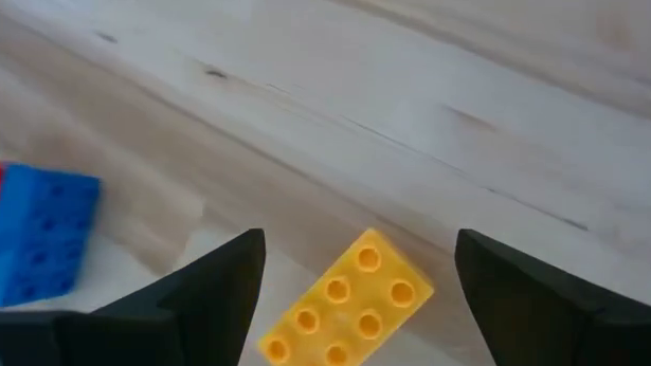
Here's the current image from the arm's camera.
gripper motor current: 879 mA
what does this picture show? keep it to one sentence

a yellow toy block sits between two dark gripper fingers over a pale wooden surface, with a blue block off to the left and a bit of something red at the edge.

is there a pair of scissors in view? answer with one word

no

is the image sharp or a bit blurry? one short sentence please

it's a bit blurry and soft overall.

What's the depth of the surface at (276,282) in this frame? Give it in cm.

15.4

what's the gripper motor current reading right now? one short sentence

the gripper motor current is 879 mA.

